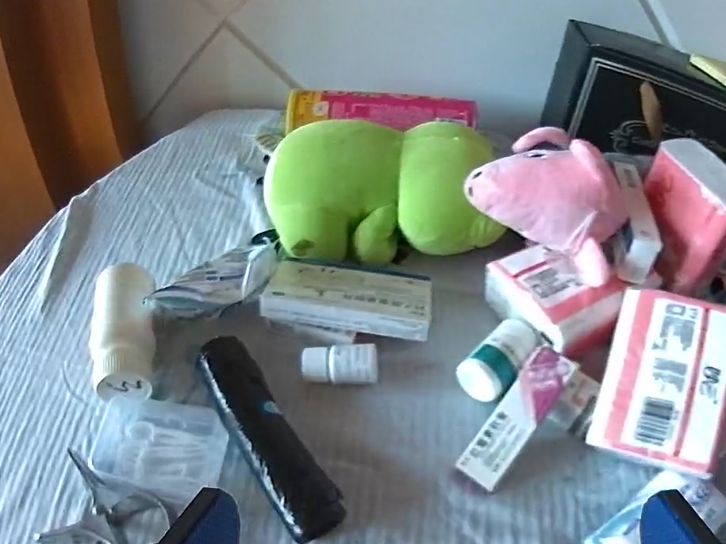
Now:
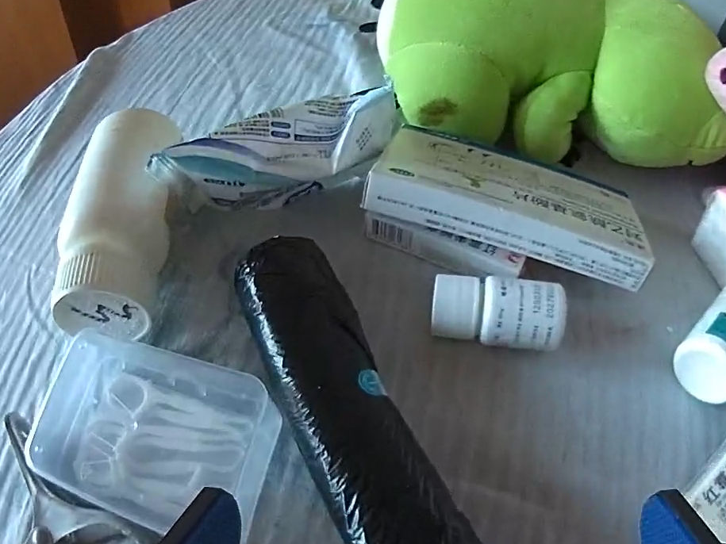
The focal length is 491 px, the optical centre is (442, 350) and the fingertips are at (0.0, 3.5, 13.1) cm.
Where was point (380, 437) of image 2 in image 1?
[278, 436]
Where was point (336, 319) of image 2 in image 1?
[251, 377]
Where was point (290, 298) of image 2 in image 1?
[225, 368]
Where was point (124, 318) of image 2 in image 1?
[137, 388]
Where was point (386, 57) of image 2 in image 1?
[270, 211]
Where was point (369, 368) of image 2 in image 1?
[269, 400]
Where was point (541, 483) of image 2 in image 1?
[373, 456]
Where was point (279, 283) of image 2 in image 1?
[219, 361]
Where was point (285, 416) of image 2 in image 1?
[229, 432]
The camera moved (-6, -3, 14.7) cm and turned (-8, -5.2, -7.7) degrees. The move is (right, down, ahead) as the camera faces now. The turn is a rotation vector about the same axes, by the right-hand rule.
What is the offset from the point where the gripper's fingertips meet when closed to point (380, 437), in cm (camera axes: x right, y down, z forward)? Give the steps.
In image 1: (278, 436)
Lens distortion: small
With the camera's turn undone = (278, 436) rotated by (8, 5.2, 7.7) degrees = (323, 347)
Disparity in y = 347 − 437 = -90 px
Pixels from centre = 347 − 350 = -3 px
Depth = (focal length × move down − pixels from centre × move ahead) ÷ disparity = (491 × (-3) − (-3) × 14.7) ÷ (-90) = (-1473 − (-44.1)) ÷ (-90) = -1428.9 ÷ (-90) = 15.9 cm
Right of the camera = (x − centre x) × depth ÷ focal length = (380 − 442) × 15.9 ÷ 491 = -2.0 cm
Down from the camera = (y − centre y) × depth ÷ focal length = (437 − 350) × 15.9 ÷ 491 = 2.8 cm
Offset = (right, down, depth) − fingertips = (-2.0, 2.8, 15.9) − (0.0, 3.5, 13.1) = (-2.0, -0.7, 2.8) cm
Between the fingers? no
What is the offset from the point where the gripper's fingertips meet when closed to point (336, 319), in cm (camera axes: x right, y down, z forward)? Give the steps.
In image 1: (251, 377)
Lens distortion: too large to triangulate
Depth ≈ 16.7 cm
Right of the camera = (x − centre x) × depth ÷ focal length = (336 − 442) × 16.7 ÷ 491 = -3.6 cm
Down from the camera = (y − centre y) × depth ÷ focal length = (319 − 350) × 16.7 ÷ 491 = -1.1 cm
Offset = (right, down, depth) − fingertips = (-3.6, -1.1, 16.7) − (0.0, 3.5, 13.1) = (-3.6, -4.6, 3.6) cm
Between the fingers? no
